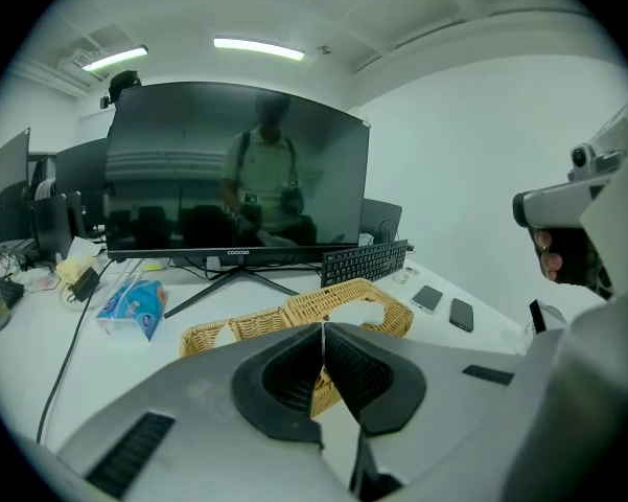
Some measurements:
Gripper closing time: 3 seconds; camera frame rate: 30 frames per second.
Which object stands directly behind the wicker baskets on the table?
A large monitor

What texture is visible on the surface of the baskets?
The baskets have a woven, wicker-like texture.

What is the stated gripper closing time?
3 seconds

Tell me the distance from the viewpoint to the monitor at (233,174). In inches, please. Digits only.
10.4

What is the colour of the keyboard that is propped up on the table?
Black

